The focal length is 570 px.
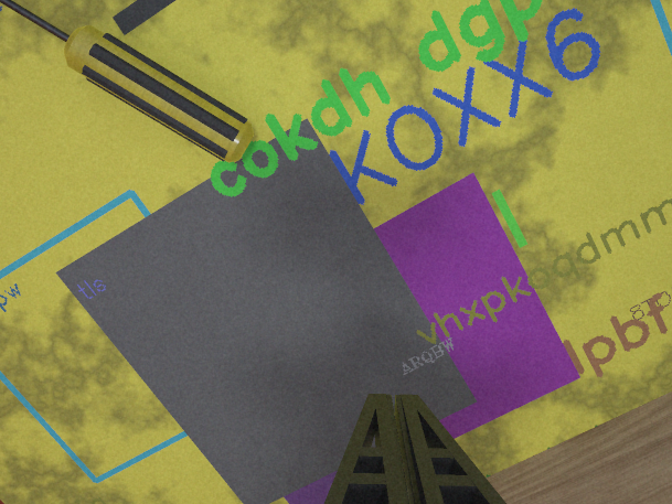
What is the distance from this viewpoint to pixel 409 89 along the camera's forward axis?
0.243 meters

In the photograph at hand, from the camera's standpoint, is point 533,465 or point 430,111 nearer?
point 430,111

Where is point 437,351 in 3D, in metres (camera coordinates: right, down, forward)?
(0.050, 0.049, 0.284)

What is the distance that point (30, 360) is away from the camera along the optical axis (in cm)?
28.6

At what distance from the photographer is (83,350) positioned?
0.932 feet

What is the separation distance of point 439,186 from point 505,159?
0.031 m

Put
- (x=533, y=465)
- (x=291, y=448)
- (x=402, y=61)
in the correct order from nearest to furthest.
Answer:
(x=402, y=61)
(x=291, y=448)
(x=533, y=465)

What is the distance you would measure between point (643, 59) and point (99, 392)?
0.295 meters

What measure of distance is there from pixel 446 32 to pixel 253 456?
22.8cm

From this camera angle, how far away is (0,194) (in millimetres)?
259

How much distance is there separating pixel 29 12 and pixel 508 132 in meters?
0.198

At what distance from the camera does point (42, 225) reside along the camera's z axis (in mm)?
263

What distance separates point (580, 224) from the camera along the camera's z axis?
26.2 centimetres

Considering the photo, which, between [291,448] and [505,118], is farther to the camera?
[291,448]

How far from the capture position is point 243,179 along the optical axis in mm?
256

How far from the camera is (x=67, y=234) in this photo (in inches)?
10.42

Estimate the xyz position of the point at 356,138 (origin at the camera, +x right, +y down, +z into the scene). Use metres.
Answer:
(0.009, -0.049, 0.250)

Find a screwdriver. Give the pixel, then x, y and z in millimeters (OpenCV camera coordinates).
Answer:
[149, 87], at (-72, -63, 222)
